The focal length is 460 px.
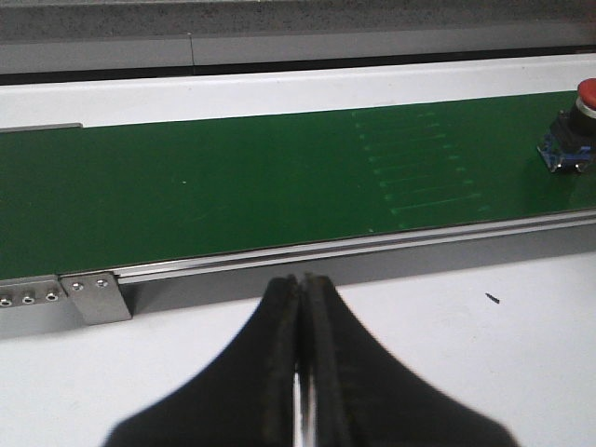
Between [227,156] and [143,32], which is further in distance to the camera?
[143,32]

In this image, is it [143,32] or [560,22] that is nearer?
[143,32]

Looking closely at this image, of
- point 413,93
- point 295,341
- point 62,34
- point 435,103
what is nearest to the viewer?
point 295,341

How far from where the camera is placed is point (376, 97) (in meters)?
0.563

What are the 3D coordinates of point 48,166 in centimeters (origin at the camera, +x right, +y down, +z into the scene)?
(-20.0, -2.9, 36.8)

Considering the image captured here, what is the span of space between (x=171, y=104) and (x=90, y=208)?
220 millimetres

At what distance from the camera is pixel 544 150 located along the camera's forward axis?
40.7cm

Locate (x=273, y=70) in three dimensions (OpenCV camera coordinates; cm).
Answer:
(-3.3, -17.1, 59.0)

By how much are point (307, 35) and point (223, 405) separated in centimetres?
54.8

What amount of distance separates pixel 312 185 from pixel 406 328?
139 millimetres

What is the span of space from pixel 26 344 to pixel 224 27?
1.238ft

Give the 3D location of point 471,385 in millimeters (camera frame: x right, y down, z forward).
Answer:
(130, 137, 346)

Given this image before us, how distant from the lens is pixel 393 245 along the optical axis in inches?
14.00

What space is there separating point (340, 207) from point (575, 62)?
0.494 m

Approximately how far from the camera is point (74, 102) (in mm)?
519

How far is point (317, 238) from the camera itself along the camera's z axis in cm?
33.8

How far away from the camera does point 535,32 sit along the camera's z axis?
614mm

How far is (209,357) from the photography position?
0.346 m

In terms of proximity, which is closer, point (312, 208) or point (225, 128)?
point (312, 208)

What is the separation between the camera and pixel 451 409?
61 millimetres

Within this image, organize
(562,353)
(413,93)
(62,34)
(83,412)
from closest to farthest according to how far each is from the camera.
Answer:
(83,412)
(562,353)
(62,34)
(413,93)

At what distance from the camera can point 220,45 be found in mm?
549

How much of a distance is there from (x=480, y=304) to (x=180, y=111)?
371mm
